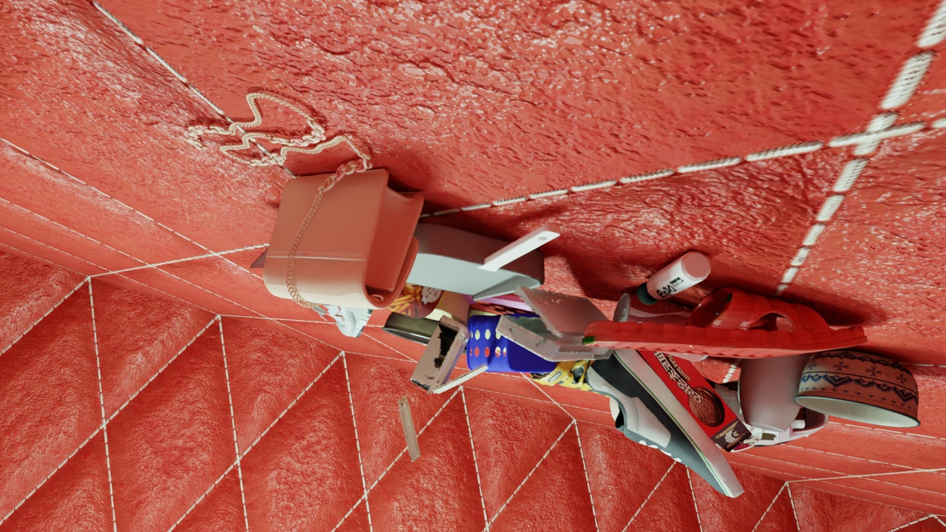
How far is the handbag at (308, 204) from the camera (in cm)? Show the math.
Opposite edges: (259, 91), (377, 308)
Physical span across the view: about 21.2 cm
Span in pixels = sqrt((377 - 259)^2 + (308 - 91)^2) = 247 px
Focal length: about 680 px
Depth = focal length * physical span / span in pixels = 680 * 21.2 / 247 = 58.4 cm
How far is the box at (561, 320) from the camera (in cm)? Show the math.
Opposite edges: (496, 328), (611, 350)
Physical span across the view: about 12.1 cm
Span in pixels = sqrt((611 - 496)^2 + (350 - 328)^2) = 117 px
Depth = focal length * physical span / span in pixels = 680 * 12.1 / 117 = 70.3 cm
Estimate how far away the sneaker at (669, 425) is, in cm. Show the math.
Opposite edges: (588, 384), (734, 474)
Physical span across the view: about 20.4 cm
Span in pixels = sqrt((734 - 588)^2 + (474 - 384)^2) = 172 px
Depth = focal length * physical span / span in pixels = 680 * 20.4 / 172 = 80.7 cm
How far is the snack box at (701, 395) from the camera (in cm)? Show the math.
Opposite edges: (655, 352), (736, 447)
Physical span across the view: about 14.4 cm
Span in pixels = sqrt((736 - 655)^2 + (447 - 352)^2) = 125 px
Depth = focal length * physical span / span in pixels = 680 * 14.4 / 125 = 78.3 cm
